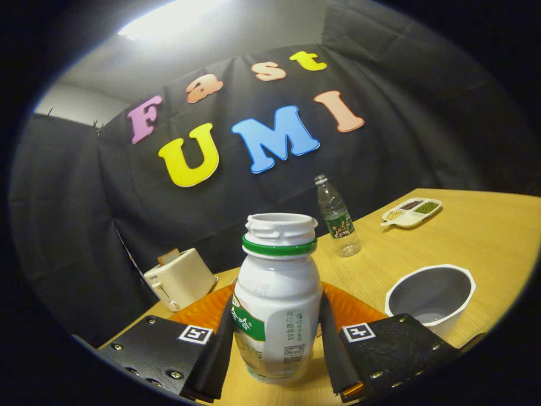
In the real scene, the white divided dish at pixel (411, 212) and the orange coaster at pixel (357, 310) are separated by 49.7 centimetres, point to point.
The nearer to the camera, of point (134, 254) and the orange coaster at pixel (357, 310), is the orange coaster at pixel (357, 310).
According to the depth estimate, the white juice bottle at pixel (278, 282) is 8.8 centimetres from the camera.
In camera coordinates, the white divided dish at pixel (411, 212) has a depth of 42.3 centimetres.
